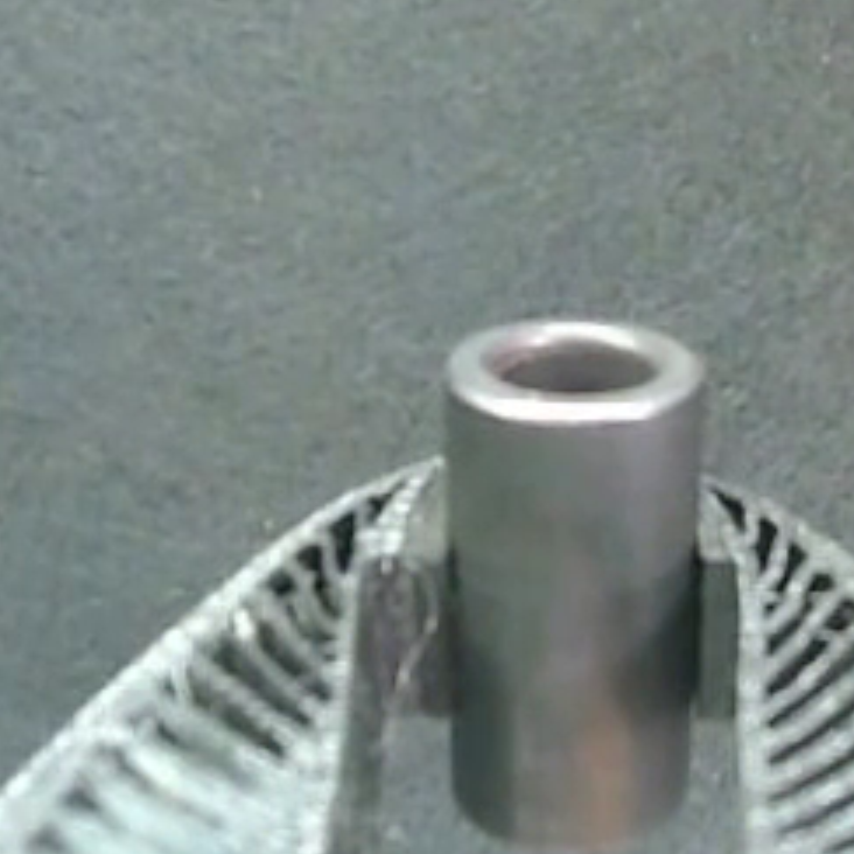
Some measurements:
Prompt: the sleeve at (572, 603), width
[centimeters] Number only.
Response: 1.9

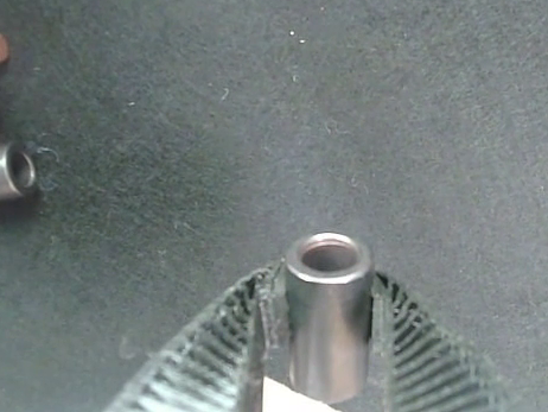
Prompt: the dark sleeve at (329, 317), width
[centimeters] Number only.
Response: 1.8

